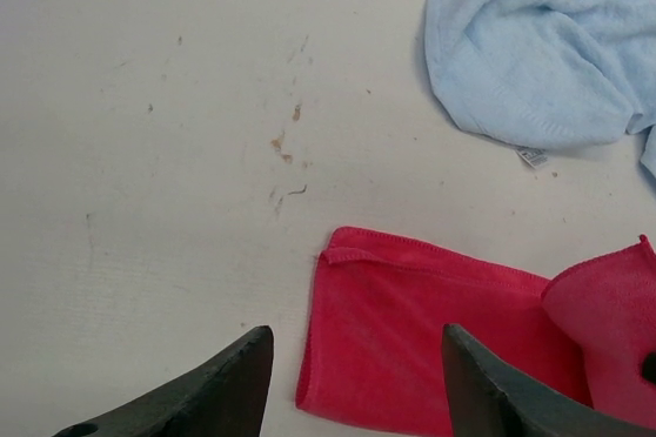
Compute the lateral displacement of the small white label from the center of the fingertips.
Answer:
Right by 0.16 m.
how much further does the gripper need to advance to be level with the red towel located at x=388, y=291
Answer:
0.13 m.
What's the horizontal offset of the light blue towel located at x=547, y=62 from the tool tip in this view?
Answer:
Right by 0.18 m.
need to line the fingers up with the red towel located at x=388, y=291, which way, left or right?
Answer:
Right.
